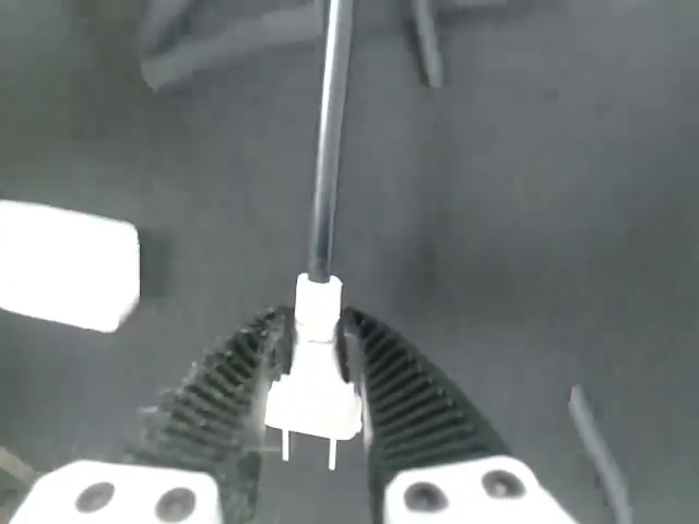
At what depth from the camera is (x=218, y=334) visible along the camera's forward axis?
0.19m

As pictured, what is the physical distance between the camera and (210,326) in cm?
19.1

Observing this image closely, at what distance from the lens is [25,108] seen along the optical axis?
150 millimetres

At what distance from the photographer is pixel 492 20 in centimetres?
13.2

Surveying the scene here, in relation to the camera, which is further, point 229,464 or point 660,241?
point 660,241

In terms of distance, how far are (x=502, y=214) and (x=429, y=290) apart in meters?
0.04

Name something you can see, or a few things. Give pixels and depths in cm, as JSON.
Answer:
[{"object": "white two-prong plug", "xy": [315, 397], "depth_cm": 12.5}]

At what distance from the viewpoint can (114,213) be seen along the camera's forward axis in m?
0.17

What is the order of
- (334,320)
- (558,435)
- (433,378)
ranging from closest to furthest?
(433,378)
(334,320)
(558,435)

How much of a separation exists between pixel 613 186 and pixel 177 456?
0.14 m

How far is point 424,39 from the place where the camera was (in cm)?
13.5

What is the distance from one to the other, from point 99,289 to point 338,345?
4.14 inches

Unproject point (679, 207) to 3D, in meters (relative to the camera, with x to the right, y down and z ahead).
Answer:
(0.106, -0.015, 0.157)

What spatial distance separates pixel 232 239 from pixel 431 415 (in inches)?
3.99

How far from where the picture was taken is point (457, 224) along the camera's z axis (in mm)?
163

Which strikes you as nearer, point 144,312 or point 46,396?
point 144,312

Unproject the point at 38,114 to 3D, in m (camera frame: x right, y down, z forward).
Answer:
(-0.092, -0.042, 0.151)

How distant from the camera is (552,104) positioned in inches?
5.61
